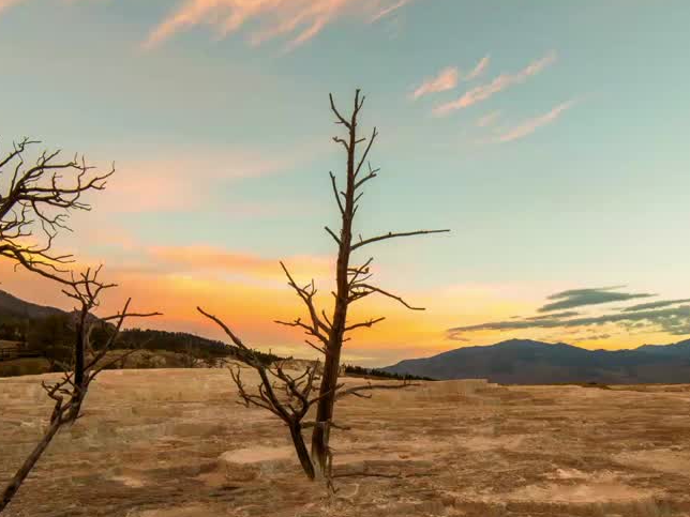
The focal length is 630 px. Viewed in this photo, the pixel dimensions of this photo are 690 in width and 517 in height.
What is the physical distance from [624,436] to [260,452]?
8.10 m

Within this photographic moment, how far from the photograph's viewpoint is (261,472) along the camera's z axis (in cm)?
1044

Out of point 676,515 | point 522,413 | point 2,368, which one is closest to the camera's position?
point 676,515

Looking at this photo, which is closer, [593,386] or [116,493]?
[116,493]

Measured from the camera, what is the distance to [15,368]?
35.3m

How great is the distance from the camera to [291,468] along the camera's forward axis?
10.7 m

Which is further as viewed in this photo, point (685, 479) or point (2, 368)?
point (2, 368)

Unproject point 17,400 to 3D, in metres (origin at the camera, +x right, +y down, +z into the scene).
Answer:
(-11.45, 5.00, 21.44)

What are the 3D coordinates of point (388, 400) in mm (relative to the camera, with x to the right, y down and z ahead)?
(1762, 5921, 25756)

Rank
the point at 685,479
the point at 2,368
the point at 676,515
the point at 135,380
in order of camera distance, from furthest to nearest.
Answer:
the point at 2,368, the point at 135,380, the point at 685,479, the point at 676,515

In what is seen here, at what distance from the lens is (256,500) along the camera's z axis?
862 centimetres

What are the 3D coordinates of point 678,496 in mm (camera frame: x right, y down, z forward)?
(4412, 3165, 8340)

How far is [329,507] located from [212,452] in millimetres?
5092

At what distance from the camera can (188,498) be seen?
8.77m

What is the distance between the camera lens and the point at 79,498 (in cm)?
875

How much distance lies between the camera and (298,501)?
8.46 m

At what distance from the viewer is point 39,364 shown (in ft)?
121

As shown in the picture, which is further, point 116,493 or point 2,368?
point 2,368

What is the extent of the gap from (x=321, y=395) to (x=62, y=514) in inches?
146

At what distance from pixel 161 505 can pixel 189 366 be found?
106 feet

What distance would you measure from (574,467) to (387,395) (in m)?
17.7

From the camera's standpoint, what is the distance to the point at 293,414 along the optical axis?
8825 mm

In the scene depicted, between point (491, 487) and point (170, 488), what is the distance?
15.7 ft
